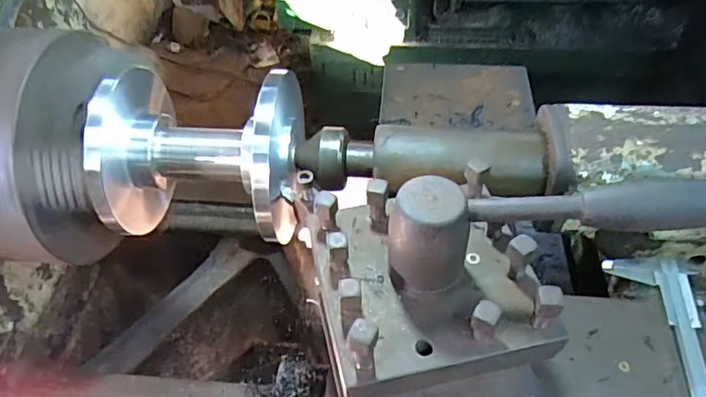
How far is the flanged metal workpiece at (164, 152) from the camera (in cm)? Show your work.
Opposite edges: (82, 137), (305, 137)
True span ~ 21.1 cm
Apparent span = 305 - 82 = 223 px
Focal length ~ 550 px
Depth = focal length * true span / apparent span = 550 * 21.1 / 223 = 52.0 cm
